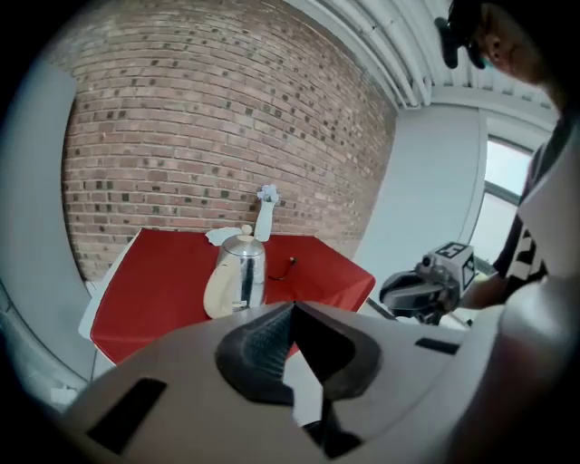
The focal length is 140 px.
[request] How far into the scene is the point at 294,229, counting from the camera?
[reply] 41.8 in.
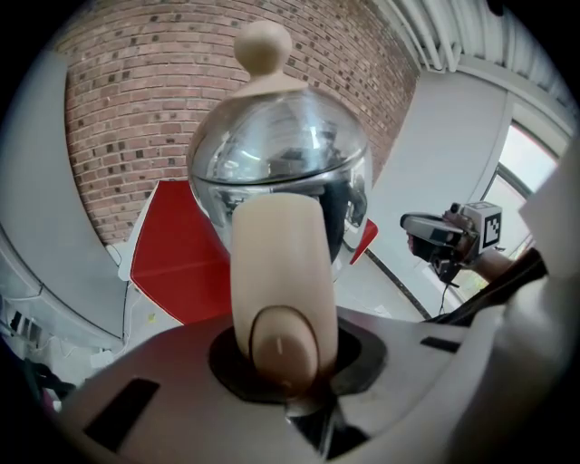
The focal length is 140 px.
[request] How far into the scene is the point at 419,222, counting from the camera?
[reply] 6.5 in.
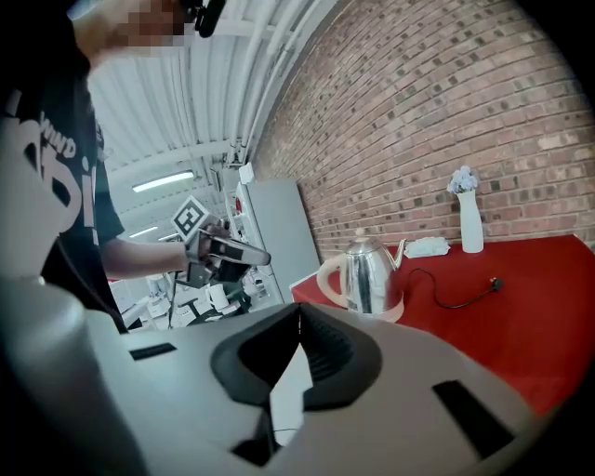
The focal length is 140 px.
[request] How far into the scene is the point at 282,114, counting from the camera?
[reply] 51.9 in.
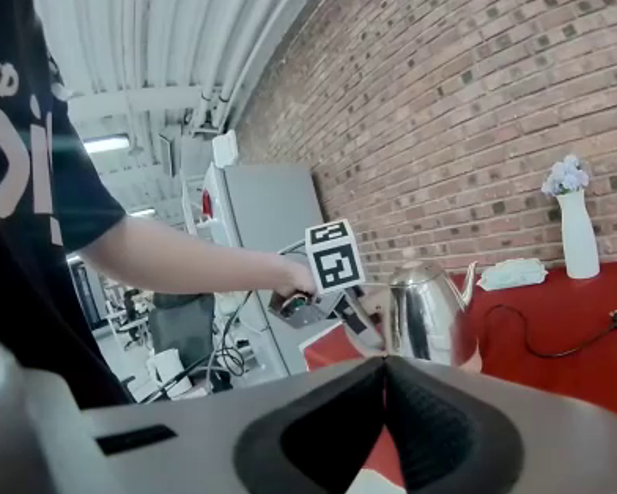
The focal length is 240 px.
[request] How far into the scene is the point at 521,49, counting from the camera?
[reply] 15.4 in.
